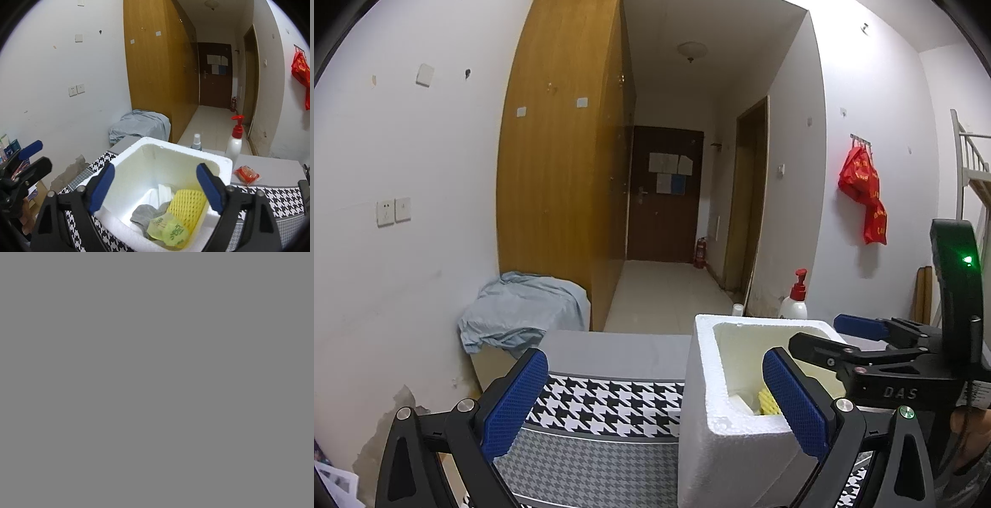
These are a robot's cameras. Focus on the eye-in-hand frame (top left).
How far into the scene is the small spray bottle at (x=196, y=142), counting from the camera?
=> Roughly 30.7 cm.
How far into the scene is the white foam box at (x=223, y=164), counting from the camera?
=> Roughly 15.2 cm.
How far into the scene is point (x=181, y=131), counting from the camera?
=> Roughly 192.1 cm.
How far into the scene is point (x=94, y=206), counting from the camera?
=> Roughly 6.3 cm.
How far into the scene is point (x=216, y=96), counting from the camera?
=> Roughly 315.3 cm.
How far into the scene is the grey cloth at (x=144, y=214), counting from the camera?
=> Roughly 17.6 cm.
